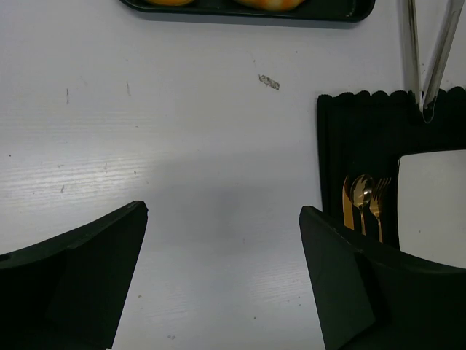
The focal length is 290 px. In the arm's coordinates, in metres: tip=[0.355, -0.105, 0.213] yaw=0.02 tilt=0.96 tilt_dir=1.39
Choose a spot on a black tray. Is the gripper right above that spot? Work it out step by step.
Black tray: pixel (353, 11)
Where the gripper would land: (183, 198)
Gap right in the image: about 0.232 m
Gap up in the image: about 0.265 m
Image right, in the arm's axes = (cos(yaw), sin(yaw)) = (cos(0.02), sin(0.02)) = (1.000, 0.020)
Image up, in the arm's axes = (-sin(yaw), cos(yaw)) = (-0.020, 1.000)
Move = gap right * image right + gap up * image up = 0.232 * (1.000, 0.020) + 0.265 * (-0.020, 1.000) = (0.227, 0.270) m
Target = tip + move = (0.355, -0.105) + (0.227, 0.270) = (0.582, 0.165) m
Length of the move = sqrt(0.227^2 + 0.270^2) = 0.353 m
Lined up (within 0.02 m)? 0.353 >= 0.02, so no
